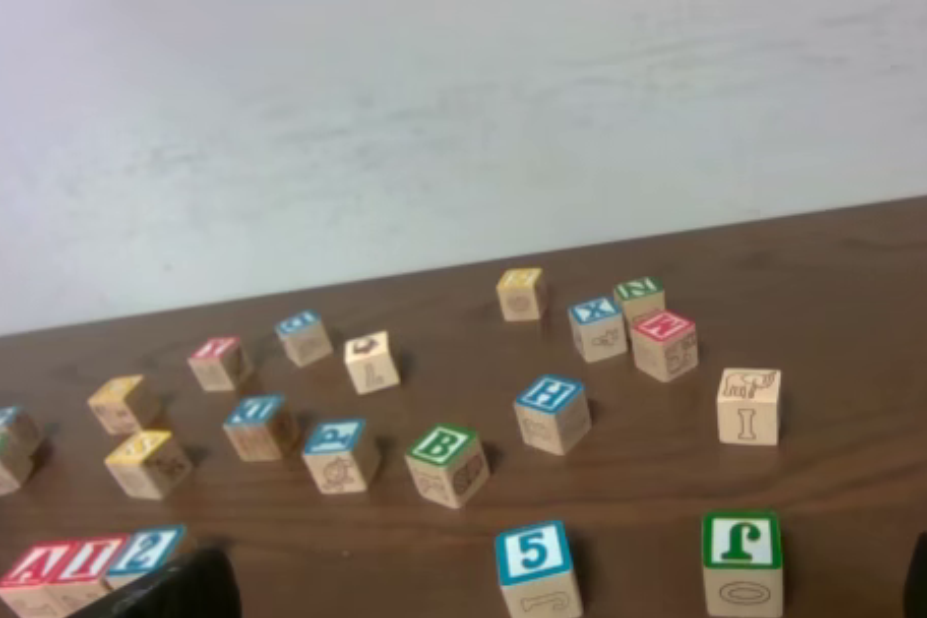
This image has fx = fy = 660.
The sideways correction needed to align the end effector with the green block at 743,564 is 0.070 meters to the right.
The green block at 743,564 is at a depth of 0.252 meters.
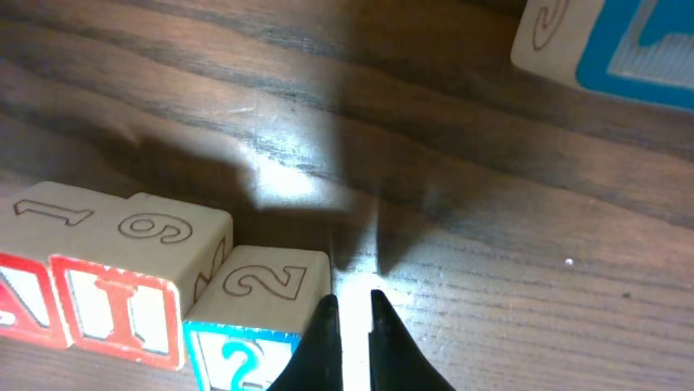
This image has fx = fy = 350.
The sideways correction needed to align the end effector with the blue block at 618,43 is 0.036 meters to the right.
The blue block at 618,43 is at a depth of 0.045 meters.
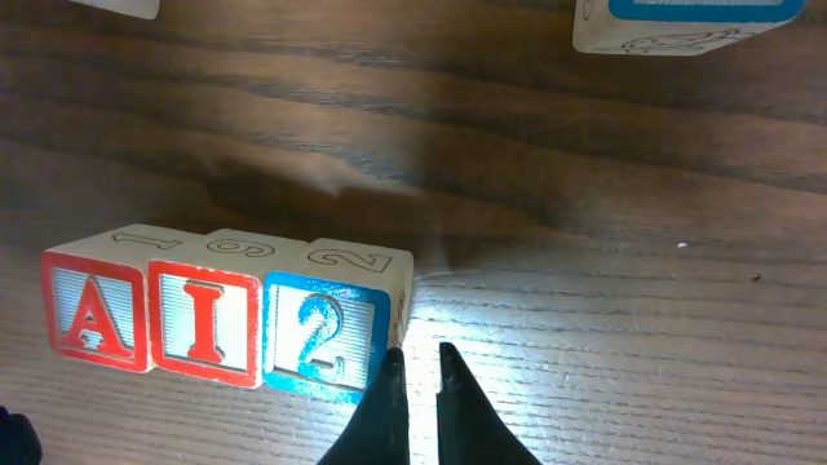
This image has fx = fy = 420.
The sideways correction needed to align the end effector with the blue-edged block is 0.046 meters to the right.
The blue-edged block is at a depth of 0.069 meters.
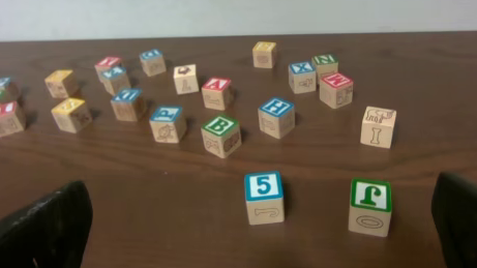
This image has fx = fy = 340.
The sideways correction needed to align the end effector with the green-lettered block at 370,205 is 0.086 meters to the right.
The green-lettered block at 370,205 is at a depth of 0.252 meters.
